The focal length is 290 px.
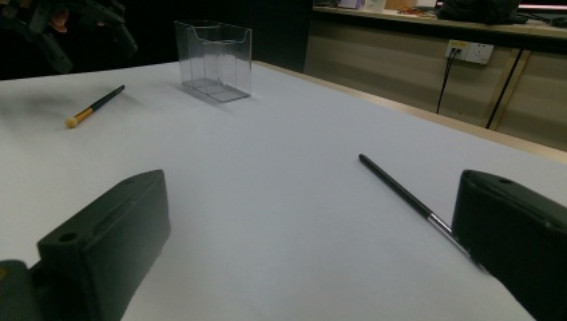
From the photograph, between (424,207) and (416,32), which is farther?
(416,32)

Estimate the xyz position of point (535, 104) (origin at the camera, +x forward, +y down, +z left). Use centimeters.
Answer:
(120.1, -22.9, -105.3)

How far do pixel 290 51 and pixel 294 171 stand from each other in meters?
1.15

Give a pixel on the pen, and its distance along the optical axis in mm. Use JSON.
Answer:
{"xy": [401, 194], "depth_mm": 251}

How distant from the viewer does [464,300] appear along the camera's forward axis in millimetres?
168

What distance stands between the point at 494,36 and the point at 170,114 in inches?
40.73

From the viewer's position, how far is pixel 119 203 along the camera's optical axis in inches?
2.57

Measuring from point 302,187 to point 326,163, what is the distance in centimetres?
5.2

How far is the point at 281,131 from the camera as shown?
1.175ft

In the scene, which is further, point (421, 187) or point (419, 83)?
point (419, 83)

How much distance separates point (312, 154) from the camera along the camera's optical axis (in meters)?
0.31

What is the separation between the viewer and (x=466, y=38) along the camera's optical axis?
983 mm

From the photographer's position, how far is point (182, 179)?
26.1cm

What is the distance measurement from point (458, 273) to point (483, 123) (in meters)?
1.43

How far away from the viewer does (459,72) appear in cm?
131.4

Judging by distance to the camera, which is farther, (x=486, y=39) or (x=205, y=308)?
(x=486, y=39)

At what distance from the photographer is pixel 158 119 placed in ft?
1.22

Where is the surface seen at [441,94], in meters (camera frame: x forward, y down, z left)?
(1.393, -0.316, -0.767)
